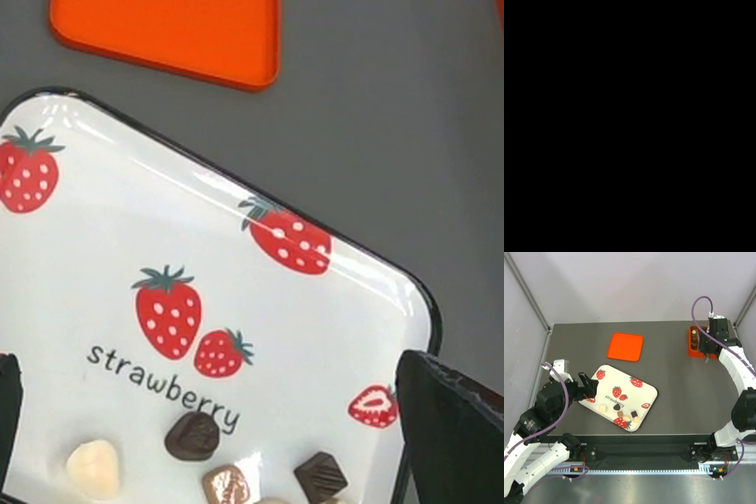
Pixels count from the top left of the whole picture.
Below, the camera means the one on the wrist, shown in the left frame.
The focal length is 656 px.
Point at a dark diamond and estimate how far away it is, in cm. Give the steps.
Position in the image: (320, 474)
Opposite edges: (301, 488), (339, 466)
Size in the image = sqrt((339 - 301)^2 + (488 - 466)^2) = 44 px
True size: about 2.9 cm
Distance = focal length * true size / size in the image = 656 * 2.9 / 44 = 43.2 cm
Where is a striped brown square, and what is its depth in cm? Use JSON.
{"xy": [226, 486], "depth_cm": 40.8}
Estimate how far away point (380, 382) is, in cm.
47.6
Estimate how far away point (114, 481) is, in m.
0.379
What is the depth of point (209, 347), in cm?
44.3
